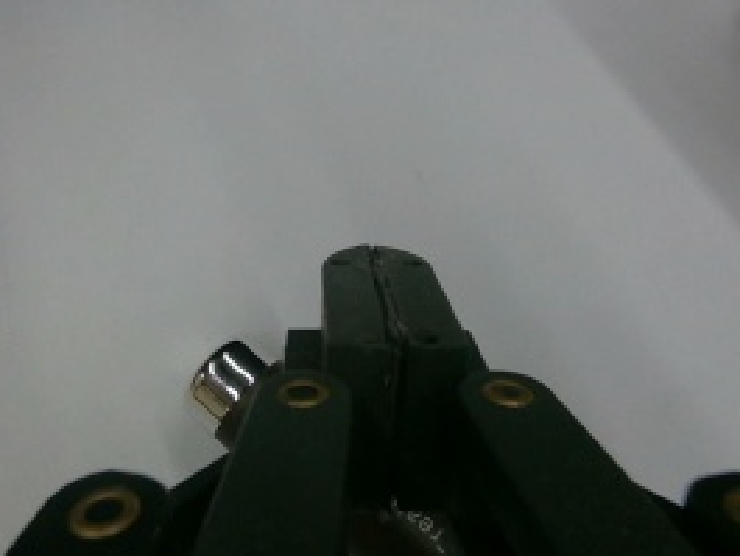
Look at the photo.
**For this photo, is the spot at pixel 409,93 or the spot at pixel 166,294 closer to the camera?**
The spot at pixel 166,294.

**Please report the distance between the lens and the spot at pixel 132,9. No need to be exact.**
~176 mm.

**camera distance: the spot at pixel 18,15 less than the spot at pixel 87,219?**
No.

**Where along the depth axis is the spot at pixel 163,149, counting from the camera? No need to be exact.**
~156 mm.

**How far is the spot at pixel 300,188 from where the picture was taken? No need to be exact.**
~155 mm.

